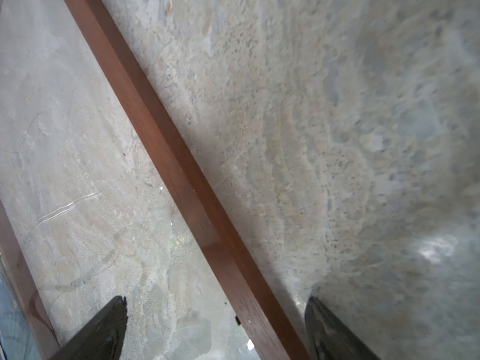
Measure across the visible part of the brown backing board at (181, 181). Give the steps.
Actual size ~ 2.2 cm
Endpoints: (168, 189), (201, 170)
Size in pixels = sqrt((201 - 168)**2 + (189 - 170)**2) = 38 px
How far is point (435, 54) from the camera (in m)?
0.064
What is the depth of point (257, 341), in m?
0.104
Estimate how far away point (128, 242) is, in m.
0.159
